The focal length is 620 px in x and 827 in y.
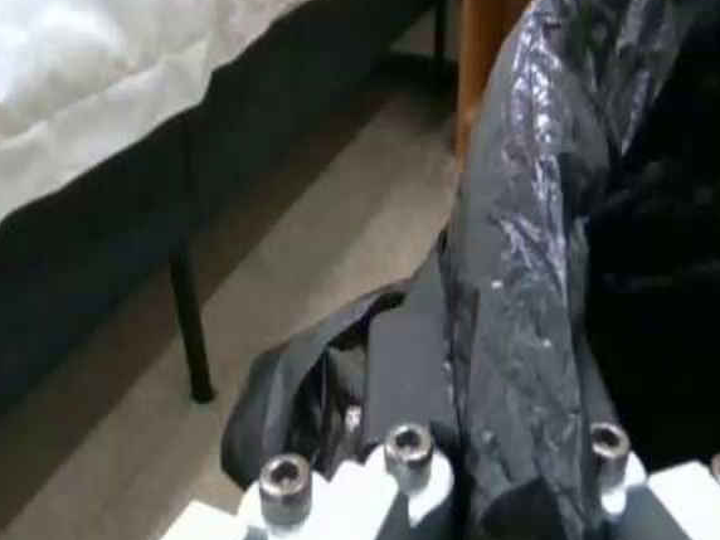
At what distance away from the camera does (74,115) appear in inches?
18.39

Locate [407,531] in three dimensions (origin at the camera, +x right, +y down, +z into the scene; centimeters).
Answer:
(0.7, 2.8, 8.8)

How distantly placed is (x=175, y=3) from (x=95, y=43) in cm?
8.3

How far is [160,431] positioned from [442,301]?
70.5 cm

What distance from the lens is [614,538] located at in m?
0.089

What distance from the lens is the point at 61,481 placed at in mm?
710

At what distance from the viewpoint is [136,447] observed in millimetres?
743

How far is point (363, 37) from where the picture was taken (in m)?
1.008

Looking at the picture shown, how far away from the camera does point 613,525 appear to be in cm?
8.8

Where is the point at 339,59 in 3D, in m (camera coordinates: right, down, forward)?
(-0.029, -0.239, 0.944)

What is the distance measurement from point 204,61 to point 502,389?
53.0cm

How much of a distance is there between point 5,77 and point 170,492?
400 mm

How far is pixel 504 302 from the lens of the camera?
9.9 cm

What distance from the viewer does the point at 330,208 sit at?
3.719 feet

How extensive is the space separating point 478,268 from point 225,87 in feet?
2.070

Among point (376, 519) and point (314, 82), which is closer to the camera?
point (376, 519)

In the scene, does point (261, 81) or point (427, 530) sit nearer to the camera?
point (427, 530)

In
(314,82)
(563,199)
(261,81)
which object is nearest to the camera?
(563,199)

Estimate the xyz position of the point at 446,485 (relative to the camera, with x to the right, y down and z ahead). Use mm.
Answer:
(13, 24, 92)

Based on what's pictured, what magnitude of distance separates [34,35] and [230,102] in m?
0.295

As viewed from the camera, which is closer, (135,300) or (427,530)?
(427,530)

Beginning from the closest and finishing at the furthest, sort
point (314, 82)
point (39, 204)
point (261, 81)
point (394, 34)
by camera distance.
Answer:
1. point (39, 204)
2. point (261, 81)
3. point (314, 82)
4. point (394, 34)

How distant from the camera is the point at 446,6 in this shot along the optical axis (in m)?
1.480
